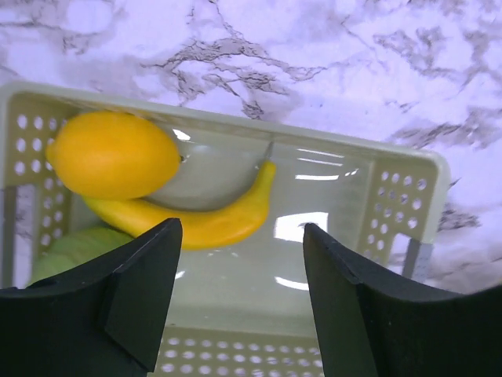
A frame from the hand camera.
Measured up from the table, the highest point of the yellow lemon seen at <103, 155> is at 0.069 m.
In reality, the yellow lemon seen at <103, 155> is 0.060 m wide.
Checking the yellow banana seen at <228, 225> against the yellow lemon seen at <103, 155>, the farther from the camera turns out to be the yellow banana.
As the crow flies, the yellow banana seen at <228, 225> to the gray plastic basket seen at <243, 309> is 0.102 m.
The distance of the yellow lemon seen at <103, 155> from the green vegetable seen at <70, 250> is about 0.072 m.
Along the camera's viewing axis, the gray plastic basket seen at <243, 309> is 0.303 m out.
